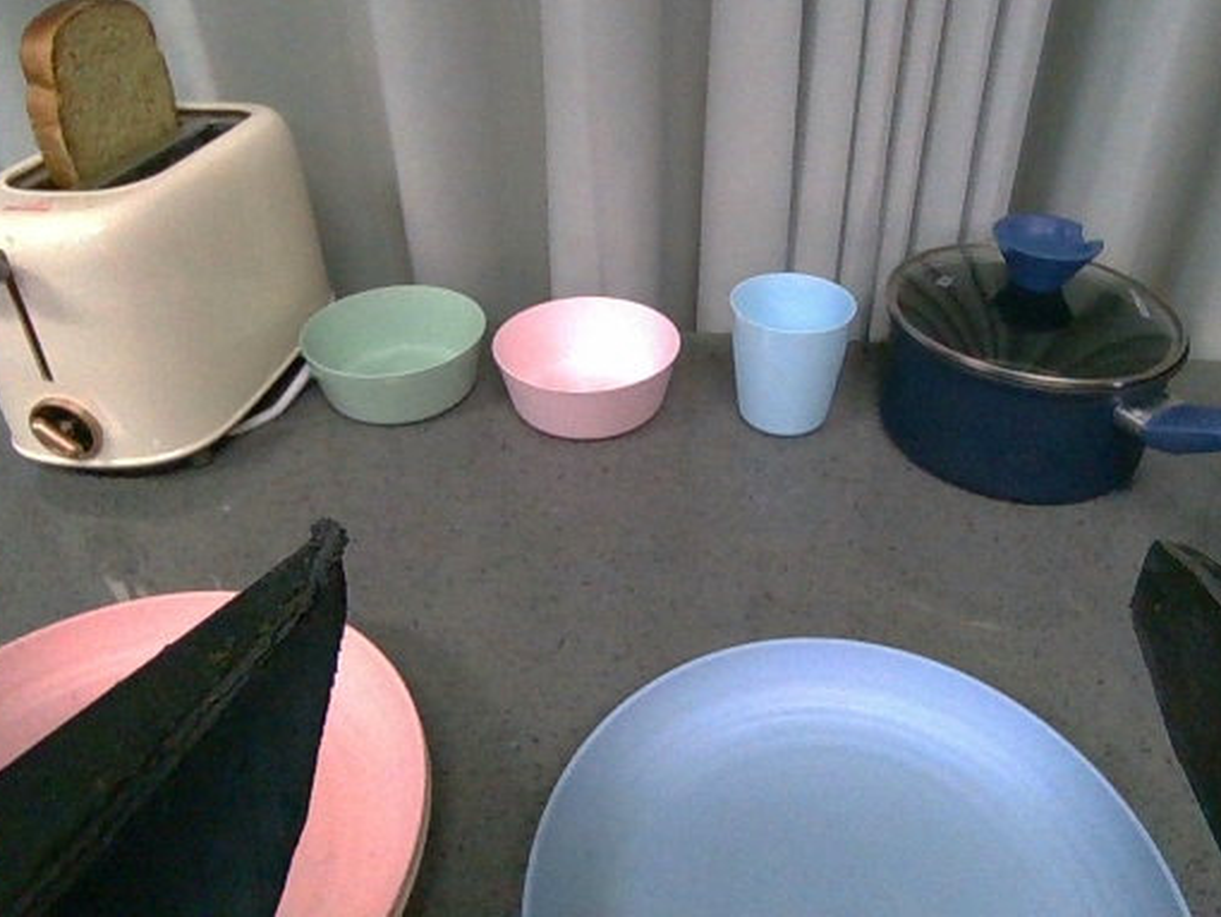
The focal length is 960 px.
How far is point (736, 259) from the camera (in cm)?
67.4
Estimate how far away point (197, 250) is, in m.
0.529
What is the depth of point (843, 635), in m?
0.453
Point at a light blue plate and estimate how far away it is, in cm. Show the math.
Pixel: (846, 798)
Opposite edges: (561, 776), (1102, 776)
Apparent span = 1102 - 561 = 541 px
Physical span ≈ 20.6 cm
Distance from the camera = focal length * physical span / apparent span = 960 * 20.6 / 541 = 36.6 cm
